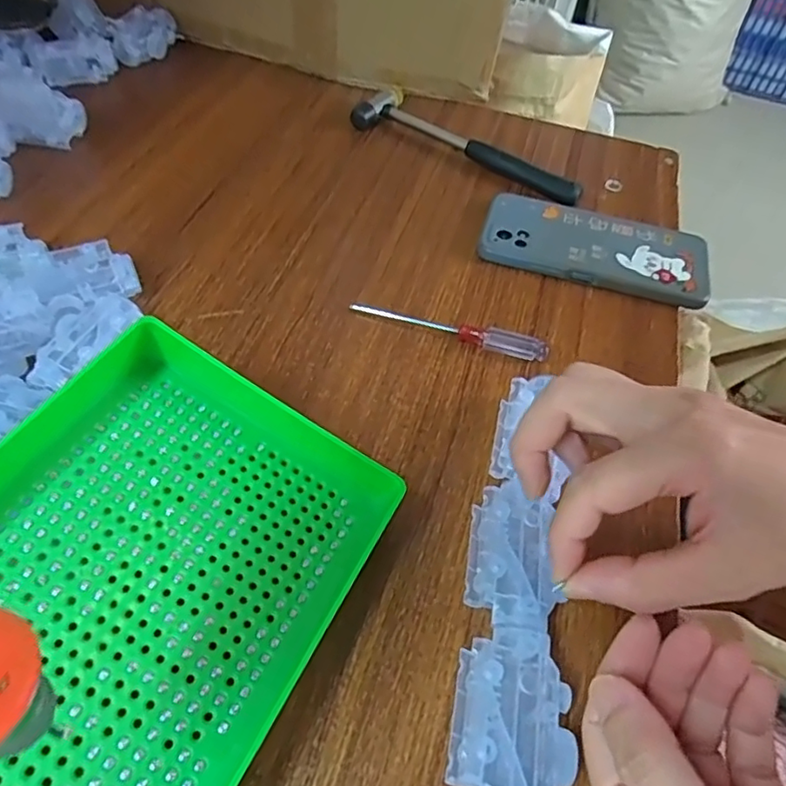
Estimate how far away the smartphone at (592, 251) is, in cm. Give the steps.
Edges: (484, 223), (709, 277)
True size across the line of sight ≈ 17.4 cm
Size in the image = sqrt((709 - 484)^2 + (277 - 223)^2) = 231 px
Focal length ≈ 580 px
Distance from the camera = focal length * true size / size in the image = 580 * 17.4 / 231 = 43.7 cm
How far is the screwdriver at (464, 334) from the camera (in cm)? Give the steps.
Edges: (351, 305), (548, 354)
True size across the line of sight ≈ 13.0 cm
Size in the image = sqrt((548 - 351)^2 + (354 - 305)^2) = 203 px
Distance from the camera = focal length * true size / size in the image = 580 * 13.0 / 203 = 37.1 cm
